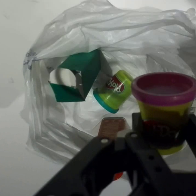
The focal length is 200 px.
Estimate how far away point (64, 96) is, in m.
0.219
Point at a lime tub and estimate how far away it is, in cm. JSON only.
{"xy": [116, 89], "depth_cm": 29.6}
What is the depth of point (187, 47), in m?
0.290
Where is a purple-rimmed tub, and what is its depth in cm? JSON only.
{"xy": [166, 111], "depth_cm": 13.3}
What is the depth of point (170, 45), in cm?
28.2
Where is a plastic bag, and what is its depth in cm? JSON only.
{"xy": [113, 30], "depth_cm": 25.4}
